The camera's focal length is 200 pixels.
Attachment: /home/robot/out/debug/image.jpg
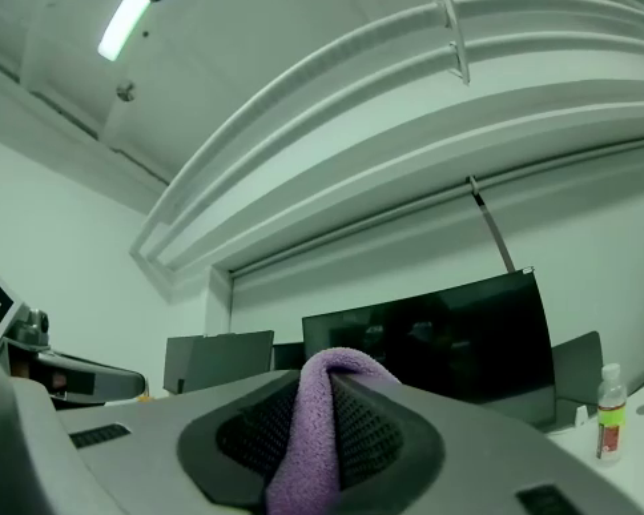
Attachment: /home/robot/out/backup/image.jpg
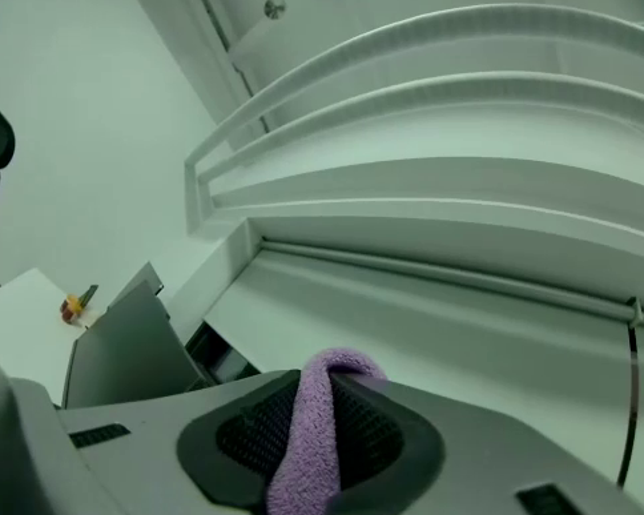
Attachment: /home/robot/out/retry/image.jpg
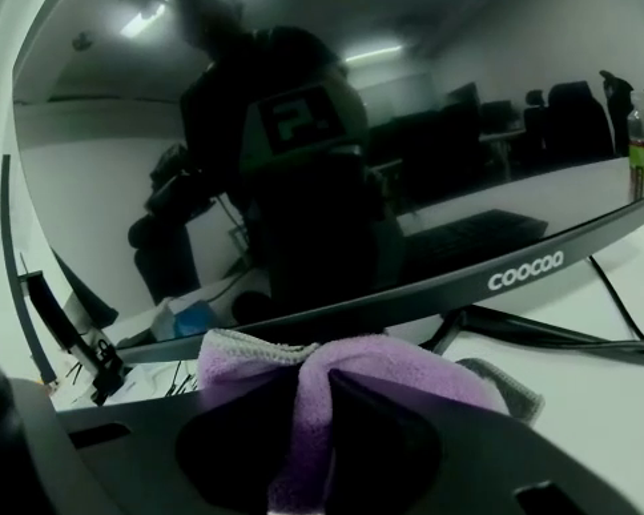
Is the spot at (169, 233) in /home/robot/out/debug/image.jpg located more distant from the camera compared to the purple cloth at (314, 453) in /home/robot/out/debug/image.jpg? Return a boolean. true
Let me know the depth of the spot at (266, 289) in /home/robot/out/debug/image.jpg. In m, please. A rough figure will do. 1.4 m or so.
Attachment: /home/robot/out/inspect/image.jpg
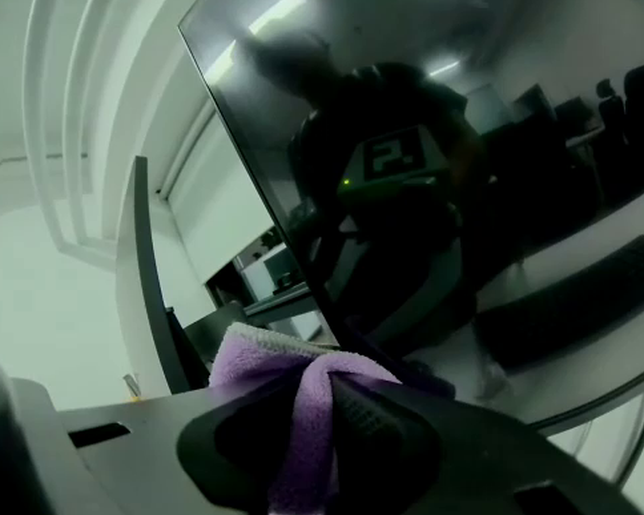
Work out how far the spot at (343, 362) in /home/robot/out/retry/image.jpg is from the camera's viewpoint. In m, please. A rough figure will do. About 0.1 m.
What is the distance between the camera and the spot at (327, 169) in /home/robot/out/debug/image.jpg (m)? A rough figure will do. Somewhere near 1.1 m.
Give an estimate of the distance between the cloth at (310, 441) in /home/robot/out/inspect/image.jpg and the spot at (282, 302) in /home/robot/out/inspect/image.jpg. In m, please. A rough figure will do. Approximately 0.8 m.
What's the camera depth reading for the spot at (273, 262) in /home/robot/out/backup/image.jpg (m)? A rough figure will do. 1.1 m or so.
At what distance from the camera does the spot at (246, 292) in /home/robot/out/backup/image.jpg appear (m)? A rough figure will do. That's 1.0 m.
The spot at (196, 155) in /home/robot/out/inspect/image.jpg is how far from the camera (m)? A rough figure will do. About 0.8 m.
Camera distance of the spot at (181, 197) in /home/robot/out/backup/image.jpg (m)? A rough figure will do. 1.6 m or so.
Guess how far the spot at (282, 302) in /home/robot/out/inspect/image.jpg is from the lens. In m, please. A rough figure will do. Approximately 0.8 m.
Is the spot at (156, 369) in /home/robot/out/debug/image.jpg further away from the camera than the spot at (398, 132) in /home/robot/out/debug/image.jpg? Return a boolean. true
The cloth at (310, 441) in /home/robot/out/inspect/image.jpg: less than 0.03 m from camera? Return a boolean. false
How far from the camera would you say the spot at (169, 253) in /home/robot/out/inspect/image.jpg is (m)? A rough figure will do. Its depth is about 1.0 m.
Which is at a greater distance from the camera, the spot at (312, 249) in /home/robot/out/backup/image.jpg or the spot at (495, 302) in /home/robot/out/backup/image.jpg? It would be the spot at (312, 249) in /home/robot/out/backup/image.jpg.
